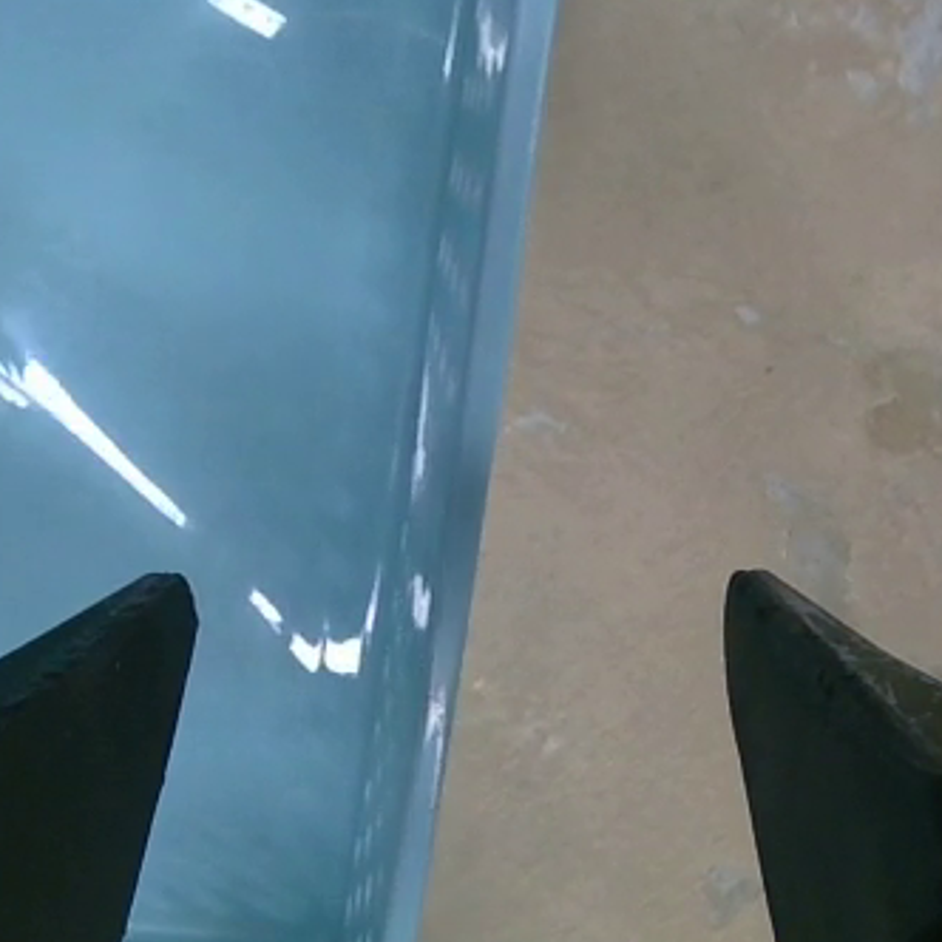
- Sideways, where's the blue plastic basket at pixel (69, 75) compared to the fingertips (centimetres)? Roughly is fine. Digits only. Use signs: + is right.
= -8
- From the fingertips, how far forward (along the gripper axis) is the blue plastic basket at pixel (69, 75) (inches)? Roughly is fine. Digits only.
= 4
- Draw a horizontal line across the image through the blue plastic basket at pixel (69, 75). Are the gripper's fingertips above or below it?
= below
